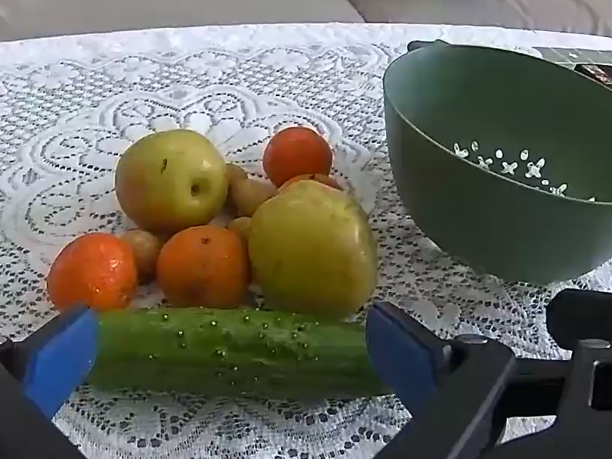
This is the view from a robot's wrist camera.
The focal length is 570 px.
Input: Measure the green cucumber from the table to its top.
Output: I'd say 39 millimeters.
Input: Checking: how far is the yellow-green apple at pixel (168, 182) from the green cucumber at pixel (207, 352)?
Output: It comes to 103 millimeters.
